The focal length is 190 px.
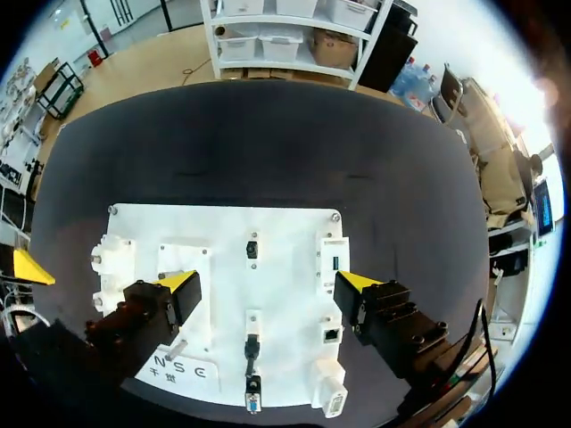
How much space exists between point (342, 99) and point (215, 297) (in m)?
0.33

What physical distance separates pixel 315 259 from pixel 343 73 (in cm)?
145.1

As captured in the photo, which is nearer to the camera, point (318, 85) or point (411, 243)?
point (411, 243)

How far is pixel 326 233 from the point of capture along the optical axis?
192 mm

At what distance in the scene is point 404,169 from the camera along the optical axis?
23.0cm

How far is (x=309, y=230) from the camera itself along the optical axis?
19.4 centimetres

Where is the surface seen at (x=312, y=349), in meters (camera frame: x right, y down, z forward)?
(0.041, 0.152, 0.158)

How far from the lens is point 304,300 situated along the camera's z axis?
17.4 cm

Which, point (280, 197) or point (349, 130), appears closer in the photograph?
point (280, 197)

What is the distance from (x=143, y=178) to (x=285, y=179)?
0.18 meters

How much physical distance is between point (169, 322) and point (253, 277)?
0.393 feet

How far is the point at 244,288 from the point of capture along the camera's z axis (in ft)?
0.57

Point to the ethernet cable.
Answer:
(252, 349)

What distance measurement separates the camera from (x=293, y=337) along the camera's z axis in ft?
0.53

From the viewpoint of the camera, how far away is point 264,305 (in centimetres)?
17.1

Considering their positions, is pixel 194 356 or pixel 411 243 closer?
pixel 194 356

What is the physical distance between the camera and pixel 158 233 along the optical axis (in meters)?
0.18

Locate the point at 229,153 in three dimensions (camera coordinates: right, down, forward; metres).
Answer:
(-0.055, -0.066, 0.218)

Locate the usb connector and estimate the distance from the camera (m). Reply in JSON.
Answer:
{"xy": [252, 250], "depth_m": 0.166}
